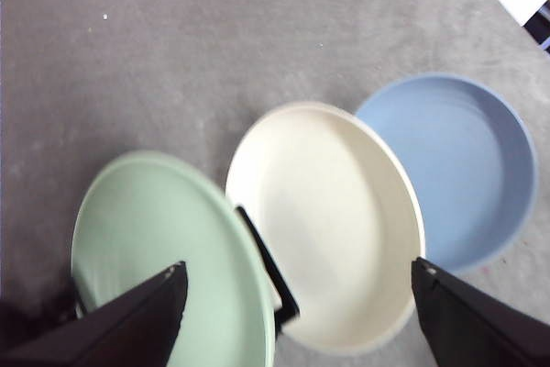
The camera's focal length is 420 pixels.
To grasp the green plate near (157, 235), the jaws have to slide left.
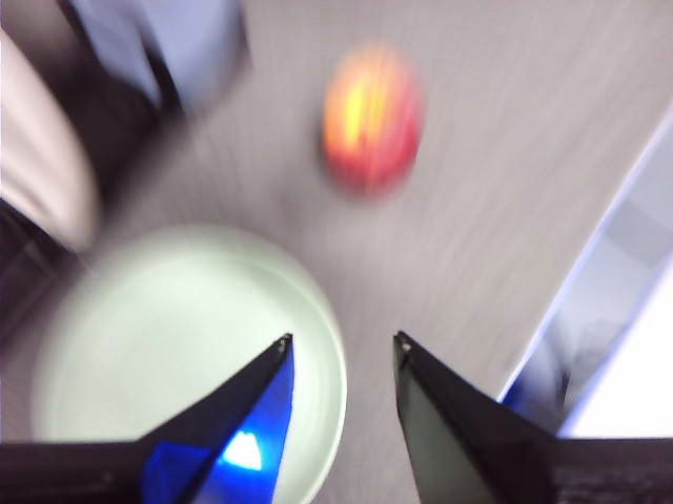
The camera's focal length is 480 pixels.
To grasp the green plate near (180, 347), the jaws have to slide left.
